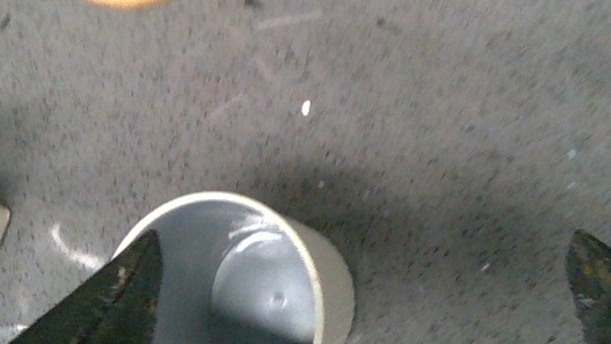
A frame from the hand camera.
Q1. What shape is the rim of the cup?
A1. The rim of the cup is round.

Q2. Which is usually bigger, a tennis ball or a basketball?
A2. A basketball is usually bigger than a tennis ball.

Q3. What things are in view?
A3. A cup, a speckled grey surface, dark gripper fingers, part of an orange object at the top edge and part of a pale object at the left edge

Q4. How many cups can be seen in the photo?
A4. One cup

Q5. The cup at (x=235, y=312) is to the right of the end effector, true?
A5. No.

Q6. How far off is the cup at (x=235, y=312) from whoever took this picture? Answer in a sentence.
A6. The z-distance from the camera to the cup at (x=235, y=312) is 26.4 cm.

